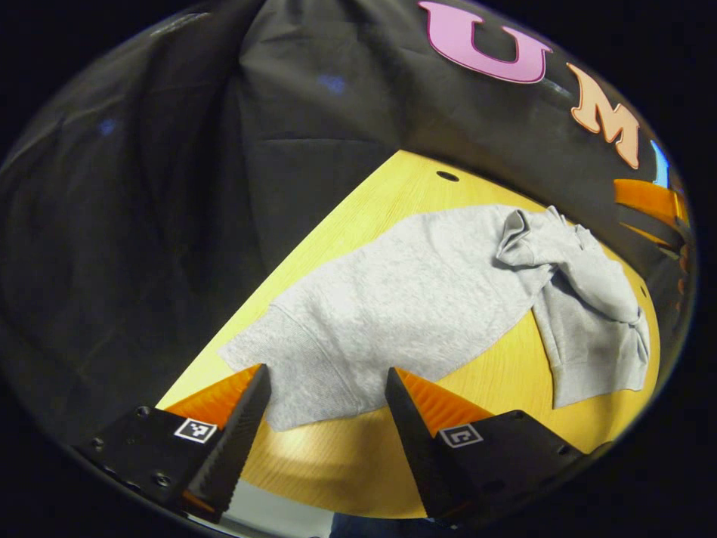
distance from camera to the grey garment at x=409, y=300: 0.212 meters
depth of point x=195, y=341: 0.499 meters
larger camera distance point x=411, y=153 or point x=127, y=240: Point x=411, y=153
